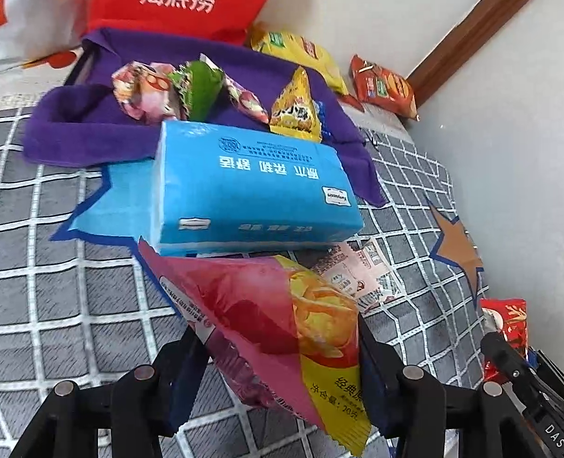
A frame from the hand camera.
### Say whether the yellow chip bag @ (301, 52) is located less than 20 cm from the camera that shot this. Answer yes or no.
no

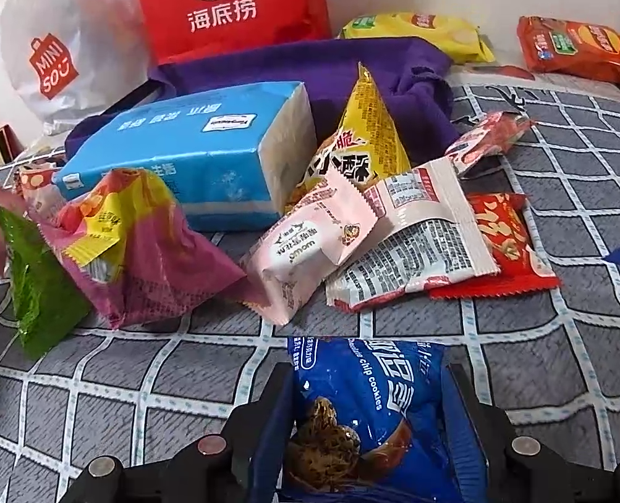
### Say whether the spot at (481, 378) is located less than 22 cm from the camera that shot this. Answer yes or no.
yes

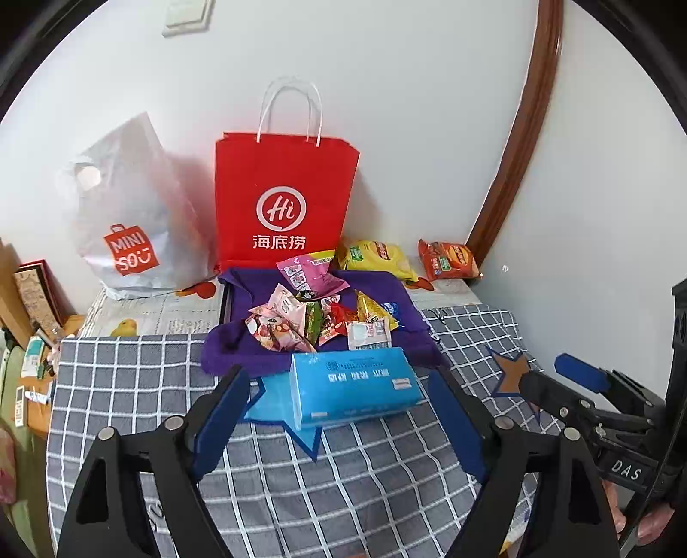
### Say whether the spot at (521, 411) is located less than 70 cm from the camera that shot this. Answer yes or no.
yes

